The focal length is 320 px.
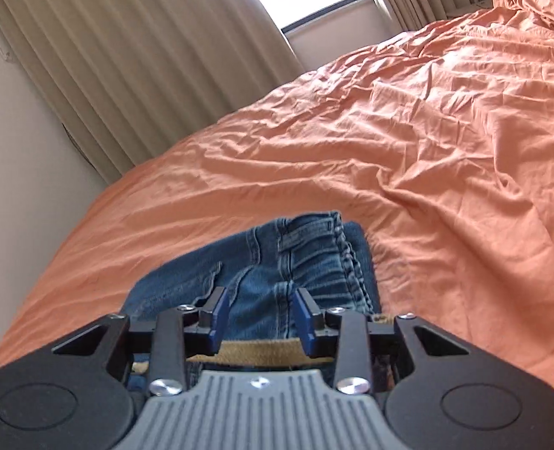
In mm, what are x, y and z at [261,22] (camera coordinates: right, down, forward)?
(-66, -981, 1326)

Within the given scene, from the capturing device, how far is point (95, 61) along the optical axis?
1.429 metres

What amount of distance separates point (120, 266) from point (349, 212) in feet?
1.337

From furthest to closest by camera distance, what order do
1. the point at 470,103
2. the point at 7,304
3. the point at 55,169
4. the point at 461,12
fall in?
the point at 55,169 > the point at 461,12 > the point at 7,304 > the point at 470,103

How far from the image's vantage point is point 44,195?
138.2 cm

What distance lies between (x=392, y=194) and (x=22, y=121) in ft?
6.443

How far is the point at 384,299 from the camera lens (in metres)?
0.238

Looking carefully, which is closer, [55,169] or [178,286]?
[178,286]

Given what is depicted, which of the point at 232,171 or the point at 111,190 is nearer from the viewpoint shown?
the point at 232,171

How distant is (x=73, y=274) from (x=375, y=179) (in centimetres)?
64.0

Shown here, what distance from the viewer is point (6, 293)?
38.99 inches

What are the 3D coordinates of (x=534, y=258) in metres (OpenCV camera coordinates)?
(0.183, 0.025, 0.171)

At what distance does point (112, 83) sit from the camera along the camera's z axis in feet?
4.962

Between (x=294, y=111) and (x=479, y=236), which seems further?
(x=294, y=111)

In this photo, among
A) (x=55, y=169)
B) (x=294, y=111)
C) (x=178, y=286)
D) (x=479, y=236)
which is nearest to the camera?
(x=479, y=236)

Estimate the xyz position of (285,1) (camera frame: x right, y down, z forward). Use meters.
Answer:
(0.061, -1.248, 1.473)

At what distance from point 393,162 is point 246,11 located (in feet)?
4.437

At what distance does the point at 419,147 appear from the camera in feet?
1.190

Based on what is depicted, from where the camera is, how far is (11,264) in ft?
3.500

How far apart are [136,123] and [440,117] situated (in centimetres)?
168.2

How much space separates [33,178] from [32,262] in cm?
48.1

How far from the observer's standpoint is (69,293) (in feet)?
1.818

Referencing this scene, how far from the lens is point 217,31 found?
1354 millimetres
